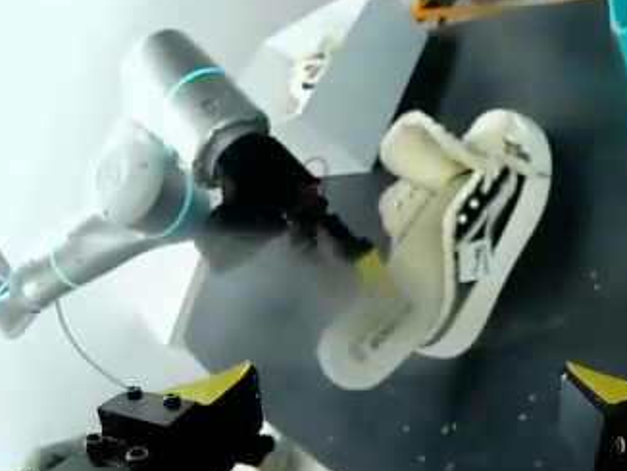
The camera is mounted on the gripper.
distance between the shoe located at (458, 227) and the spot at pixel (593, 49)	12.1 inches.
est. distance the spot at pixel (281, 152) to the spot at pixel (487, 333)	9.7 inches.
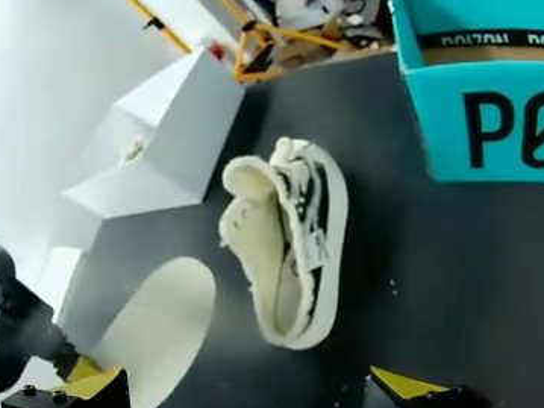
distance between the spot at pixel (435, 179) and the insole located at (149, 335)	13.1 inches.
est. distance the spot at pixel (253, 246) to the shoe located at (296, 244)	2.6 inches.
